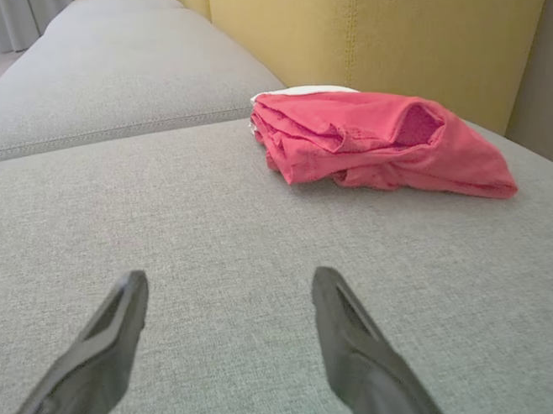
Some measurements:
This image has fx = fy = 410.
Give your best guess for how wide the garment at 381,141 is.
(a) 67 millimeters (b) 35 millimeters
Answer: a
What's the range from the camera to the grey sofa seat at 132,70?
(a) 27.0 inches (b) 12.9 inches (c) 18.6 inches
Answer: a
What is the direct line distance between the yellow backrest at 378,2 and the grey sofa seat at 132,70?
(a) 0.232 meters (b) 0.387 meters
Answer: b
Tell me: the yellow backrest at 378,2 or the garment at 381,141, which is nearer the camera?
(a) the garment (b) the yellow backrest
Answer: a
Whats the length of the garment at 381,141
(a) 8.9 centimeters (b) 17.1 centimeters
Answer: b
